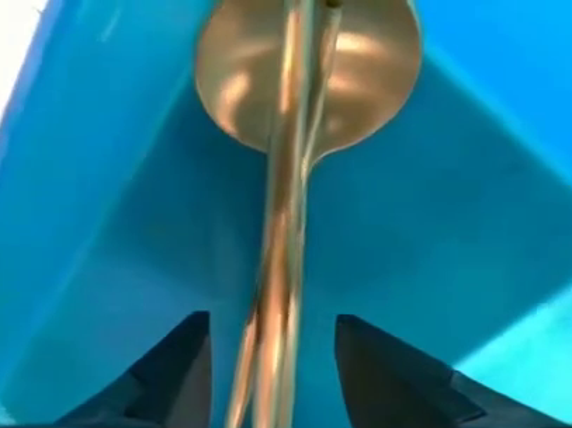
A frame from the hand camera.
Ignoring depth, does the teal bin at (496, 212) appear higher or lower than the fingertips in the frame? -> Higher.
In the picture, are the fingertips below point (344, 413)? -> No.
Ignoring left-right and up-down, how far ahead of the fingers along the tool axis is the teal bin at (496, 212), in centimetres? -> Around 0.9 centimetres.
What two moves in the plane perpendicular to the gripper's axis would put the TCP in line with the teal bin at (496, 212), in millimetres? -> Right: 50 millimetres, then up: 27 millimetres.
